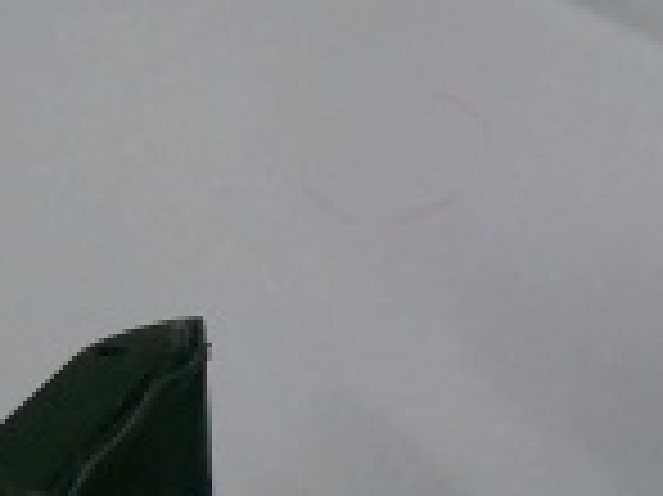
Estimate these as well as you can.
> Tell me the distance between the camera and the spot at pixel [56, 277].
20.1 centimeters.
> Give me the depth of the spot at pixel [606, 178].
18.1 centimeters.
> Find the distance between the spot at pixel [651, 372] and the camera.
15.0 centimeters.
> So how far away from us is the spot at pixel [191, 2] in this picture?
25.9 centimeters.
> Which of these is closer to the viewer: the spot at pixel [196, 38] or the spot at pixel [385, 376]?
The spot at pixel [385, 376].
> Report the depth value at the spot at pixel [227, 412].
16.8 centimeters.
